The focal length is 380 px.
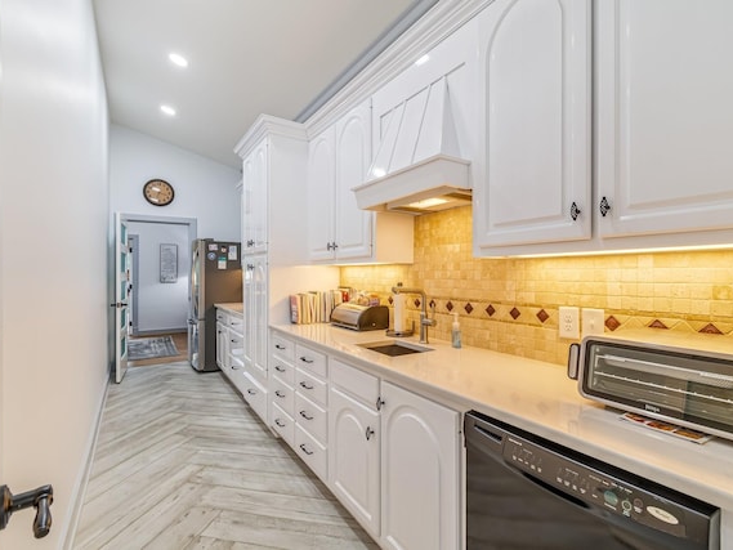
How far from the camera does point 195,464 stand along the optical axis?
8.60 ft

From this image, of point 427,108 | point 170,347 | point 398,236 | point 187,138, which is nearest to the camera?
point 427,108

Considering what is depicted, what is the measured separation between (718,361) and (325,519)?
6.28ft

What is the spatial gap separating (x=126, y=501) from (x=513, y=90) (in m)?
2.87

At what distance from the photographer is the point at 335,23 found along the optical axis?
243 cm

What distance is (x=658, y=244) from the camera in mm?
1022

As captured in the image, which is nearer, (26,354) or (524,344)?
(26,354)

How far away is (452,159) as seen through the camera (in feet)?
5.14

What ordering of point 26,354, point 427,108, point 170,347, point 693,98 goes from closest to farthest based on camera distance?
point 693,98
point 26,354
point 427,108
point 170,347

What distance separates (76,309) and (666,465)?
2641 mm

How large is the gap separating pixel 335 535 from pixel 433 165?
1843mm

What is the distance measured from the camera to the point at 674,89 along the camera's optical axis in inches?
37.9

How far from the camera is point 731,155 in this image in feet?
2.85

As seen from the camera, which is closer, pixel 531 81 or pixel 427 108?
pixel 531 81

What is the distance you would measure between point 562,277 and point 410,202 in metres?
0.83

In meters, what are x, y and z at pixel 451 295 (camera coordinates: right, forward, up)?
(0.48, 2.12, -0.12)

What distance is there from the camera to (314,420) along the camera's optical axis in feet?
7.31

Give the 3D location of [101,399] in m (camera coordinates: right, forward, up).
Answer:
(-2.43, 3.56, -1.15)

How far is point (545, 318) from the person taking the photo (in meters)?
1.63

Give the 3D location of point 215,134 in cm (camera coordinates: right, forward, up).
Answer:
(-192, 492, 180)

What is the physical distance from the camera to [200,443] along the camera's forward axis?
292cm

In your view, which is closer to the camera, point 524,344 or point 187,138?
point 524,344

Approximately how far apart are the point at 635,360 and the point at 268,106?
3745mm
